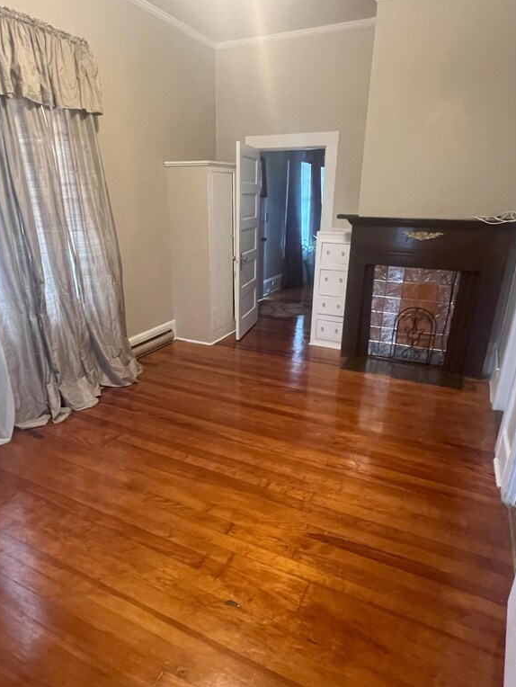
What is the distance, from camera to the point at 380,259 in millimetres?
3536

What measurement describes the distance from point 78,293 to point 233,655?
2.40 meters

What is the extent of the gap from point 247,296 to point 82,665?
3596 millimetres

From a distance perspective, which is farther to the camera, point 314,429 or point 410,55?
point 410,55

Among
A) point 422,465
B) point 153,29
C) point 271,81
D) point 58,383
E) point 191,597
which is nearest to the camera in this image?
point 191,597

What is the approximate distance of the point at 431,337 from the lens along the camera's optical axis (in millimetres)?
3656

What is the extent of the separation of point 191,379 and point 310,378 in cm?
99

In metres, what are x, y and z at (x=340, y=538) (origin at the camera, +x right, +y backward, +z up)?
(0.36, -1.80, -0.85)

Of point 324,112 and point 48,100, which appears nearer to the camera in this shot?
point 48,100

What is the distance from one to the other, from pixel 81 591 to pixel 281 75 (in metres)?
4.45

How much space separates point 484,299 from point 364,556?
242 cm

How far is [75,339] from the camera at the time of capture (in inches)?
114

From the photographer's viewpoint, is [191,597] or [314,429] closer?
[191,597]

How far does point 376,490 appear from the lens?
2.11 metres

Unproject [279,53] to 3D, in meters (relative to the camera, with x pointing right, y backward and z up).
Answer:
(0.20, -4.06, 2.75)

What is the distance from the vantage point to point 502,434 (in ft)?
7.72

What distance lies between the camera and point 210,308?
407 cm

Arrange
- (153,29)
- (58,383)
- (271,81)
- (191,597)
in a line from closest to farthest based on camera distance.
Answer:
(191,597) < (58,383) < (153,29) < (271,81)

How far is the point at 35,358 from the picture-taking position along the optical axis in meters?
2.64

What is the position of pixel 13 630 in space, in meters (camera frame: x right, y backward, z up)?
(-0.84, -1.38, -0.99)

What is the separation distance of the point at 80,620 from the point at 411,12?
13.7ft

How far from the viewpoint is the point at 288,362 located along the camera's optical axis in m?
3.77

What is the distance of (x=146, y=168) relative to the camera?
3.60 metres
